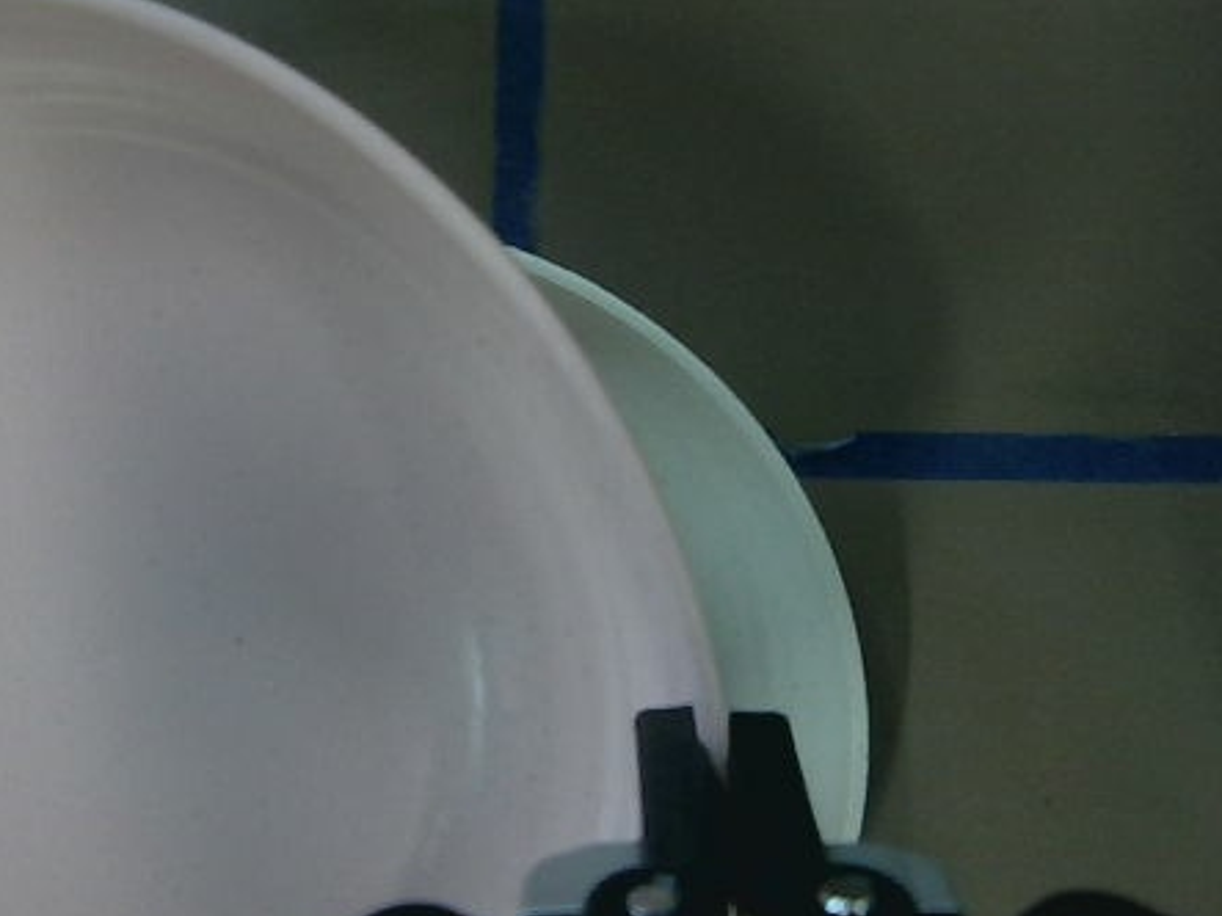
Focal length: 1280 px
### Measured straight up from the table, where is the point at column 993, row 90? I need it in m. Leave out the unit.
0.000

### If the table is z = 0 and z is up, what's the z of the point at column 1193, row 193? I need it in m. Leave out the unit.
0.000

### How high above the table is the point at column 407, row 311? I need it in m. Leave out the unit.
0.091

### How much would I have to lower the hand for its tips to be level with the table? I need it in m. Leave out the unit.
0.106

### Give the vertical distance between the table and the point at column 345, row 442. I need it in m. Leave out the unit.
0.087

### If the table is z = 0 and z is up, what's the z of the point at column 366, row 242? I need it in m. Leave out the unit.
0.092

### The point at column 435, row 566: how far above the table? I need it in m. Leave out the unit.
0.086

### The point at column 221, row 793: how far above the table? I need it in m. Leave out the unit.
0.081

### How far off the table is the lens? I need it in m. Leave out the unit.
0.263

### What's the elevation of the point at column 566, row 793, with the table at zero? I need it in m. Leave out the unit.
0.088

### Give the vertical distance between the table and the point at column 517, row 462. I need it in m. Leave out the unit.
0.092

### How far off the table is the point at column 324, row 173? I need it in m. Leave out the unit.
0.094

